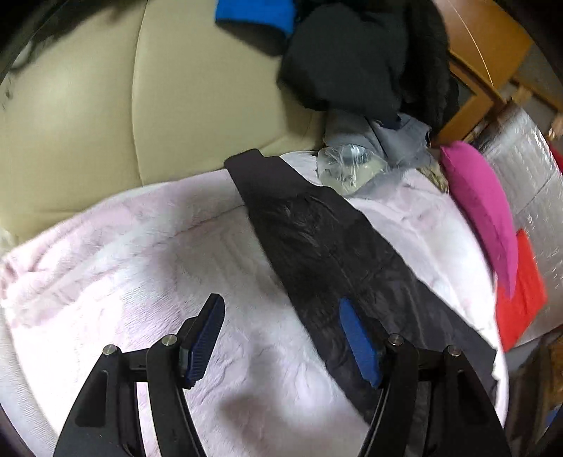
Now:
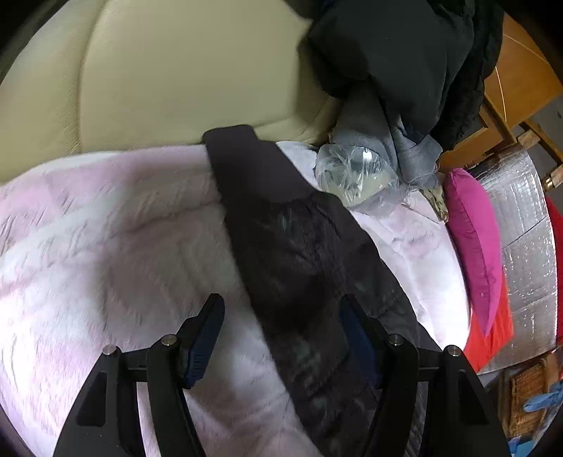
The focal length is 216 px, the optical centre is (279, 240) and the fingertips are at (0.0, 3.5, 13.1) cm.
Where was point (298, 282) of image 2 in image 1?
[305, 253]
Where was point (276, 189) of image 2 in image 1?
[280, 189]
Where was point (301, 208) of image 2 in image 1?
[300, 200]
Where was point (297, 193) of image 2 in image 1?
[296, 190]
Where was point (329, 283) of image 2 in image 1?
[330, 248]
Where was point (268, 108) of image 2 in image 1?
[265, 132]
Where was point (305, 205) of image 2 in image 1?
[303, 197]
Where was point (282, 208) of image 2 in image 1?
[285, 202]
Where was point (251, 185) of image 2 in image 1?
[261, 190]
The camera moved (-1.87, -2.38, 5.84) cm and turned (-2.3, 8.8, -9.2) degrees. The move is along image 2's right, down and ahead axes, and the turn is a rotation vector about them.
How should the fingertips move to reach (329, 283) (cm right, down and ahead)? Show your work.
In image 1: (330, 248)
Lens distortion: small
Without the rotation = (330, 248) rotated by (2.3, -8.8, 9.2) degrees = (295, 244)
Parallax in y = 244 − 283 = -39 px
Pixels from centre = 244 − 240 = 4 px
Depth = (focal length × move down − pixels from centre × move ahead) ÷ parallax = (216 × (-2.38) − 4 × 5.84) ÷ (-39) = (-514.08 − 23.36) ÷ (-39) = -537.44 ÷ (-39) = 13.8 cm
Right of the camera = (x − centre x) × depth ÷ focal length = (329 − 279) × 13.8 ÷ 216 = 3.2 cm
Down from the camera = (y − centre y) × depth ÷ focal length = (283 − 240) × 13.8 ÷ 216 = 2.7 cm
From the fingertips = (right, down, depth) − fingertips = (3.2, 2.7, 13.8) − (0.0, 3.5, 13.1) = (3.2, -0.8, 0.7) cm
Between the fingers? maybe
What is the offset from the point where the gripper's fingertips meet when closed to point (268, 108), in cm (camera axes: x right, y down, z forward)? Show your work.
In image 1: (265, 132)
Lens distortion: too large to triangulate
Estimated depth ≈ 16.0 cm
Right of the camera ≈ -1.0 cm
Down from the camera ≈ -11.4 cm
From the fingertips = (right, down, depth) − fingertips = (-1.0, -11.4, 16.0) − (0.0, 3.5, 13.1) = (-1.0, -14.9, 2.9) cm
Between the fingers? no
